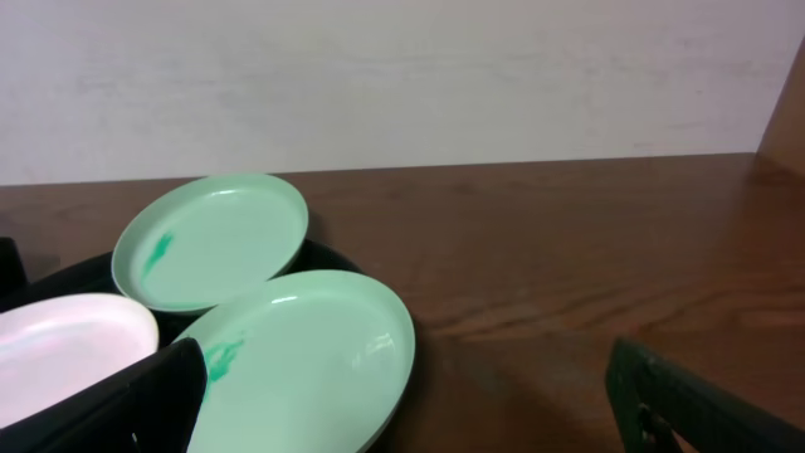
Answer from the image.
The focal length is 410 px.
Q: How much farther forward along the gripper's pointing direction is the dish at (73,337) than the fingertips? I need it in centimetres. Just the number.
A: 18.8
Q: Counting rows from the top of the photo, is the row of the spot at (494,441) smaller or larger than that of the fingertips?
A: larger
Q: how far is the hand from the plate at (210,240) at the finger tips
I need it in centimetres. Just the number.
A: 37.7
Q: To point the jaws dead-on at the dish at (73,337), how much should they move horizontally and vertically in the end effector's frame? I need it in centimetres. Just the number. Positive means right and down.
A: (-26.7, 15.0)
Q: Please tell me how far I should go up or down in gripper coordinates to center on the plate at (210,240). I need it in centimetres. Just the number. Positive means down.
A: 11.7
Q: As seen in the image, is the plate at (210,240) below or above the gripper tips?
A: above
